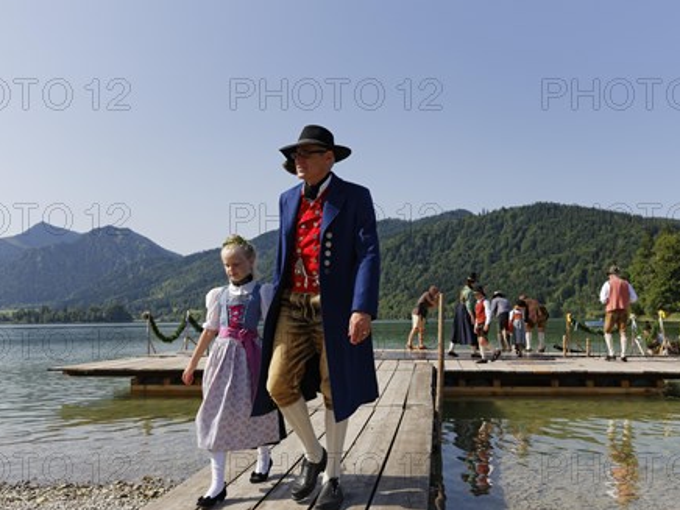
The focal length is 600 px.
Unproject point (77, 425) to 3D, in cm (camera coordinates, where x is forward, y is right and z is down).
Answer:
(1404, -594, 387)

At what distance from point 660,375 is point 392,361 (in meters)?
6.57

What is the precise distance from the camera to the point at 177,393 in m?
16.9

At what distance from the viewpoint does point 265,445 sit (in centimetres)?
430

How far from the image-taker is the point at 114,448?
11.2 meters

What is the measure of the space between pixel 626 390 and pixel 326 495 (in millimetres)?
13737

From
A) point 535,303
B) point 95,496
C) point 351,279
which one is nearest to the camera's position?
point 351,279

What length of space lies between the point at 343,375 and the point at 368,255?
0.77 meters

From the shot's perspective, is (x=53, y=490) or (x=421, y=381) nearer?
(x=53, y=490)

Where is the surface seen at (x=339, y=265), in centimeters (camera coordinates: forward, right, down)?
(380, 0, 7)

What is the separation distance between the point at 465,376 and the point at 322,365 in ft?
39.1

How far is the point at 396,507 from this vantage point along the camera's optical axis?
12.0 feet

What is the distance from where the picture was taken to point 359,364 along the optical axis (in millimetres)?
3848

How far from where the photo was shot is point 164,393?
56.0 feet

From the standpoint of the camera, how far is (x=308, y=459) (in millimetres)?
4064

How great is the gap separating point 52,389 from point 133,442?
12.4 m

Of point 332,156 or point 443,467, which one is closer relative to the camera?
point 332,156

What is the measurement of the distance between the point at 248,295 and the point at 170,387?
44.8ft

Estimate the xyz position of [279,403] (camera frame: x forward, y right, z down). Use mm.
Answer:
(3934, -387, 968)

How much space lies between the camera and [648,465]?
28.4 feet

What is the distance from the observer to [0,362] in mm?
39054

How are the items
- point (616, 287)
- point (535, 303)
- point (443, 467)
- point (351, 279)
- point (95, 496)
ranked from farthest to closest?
1. point (535, 303)
2. point (616, 287)
3. point (443, 467)
4. point (95, 496)
5. point (351, 279)

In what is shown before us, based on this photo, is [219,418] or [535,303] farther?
[535,303]
